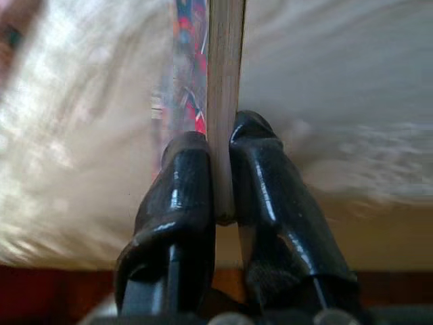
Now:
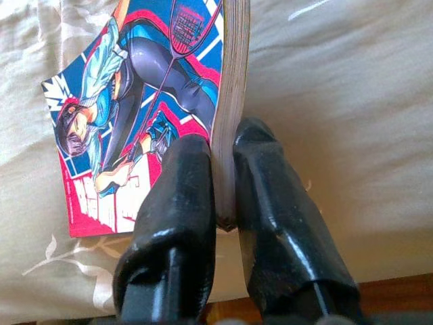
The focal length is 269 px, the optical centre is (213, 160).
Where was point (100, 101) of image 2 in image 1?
hidden
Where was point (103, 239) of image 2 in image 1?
hidden
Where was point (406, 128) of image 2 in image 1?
out of view
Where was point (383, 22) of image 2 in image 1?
out of view
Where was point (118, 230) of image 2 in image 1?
hidden
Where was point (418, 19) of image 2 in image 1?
out of view
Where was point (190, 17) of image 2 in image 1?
out of view
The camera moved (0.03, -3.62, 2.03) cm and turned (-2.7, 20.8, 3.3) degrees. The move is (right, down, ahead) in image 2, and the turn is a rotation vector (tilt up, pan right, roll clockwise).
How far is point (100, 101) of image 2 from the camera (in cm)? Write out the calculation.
Same point in image 1: hidden, so can't triangulate
Estimated depth ≈ 20.8 cm
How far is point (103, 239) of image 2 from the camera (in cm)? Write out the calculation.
Same point in image 1: hidden, so can't triangulate
Estimated depth ≈ 20.3 cm
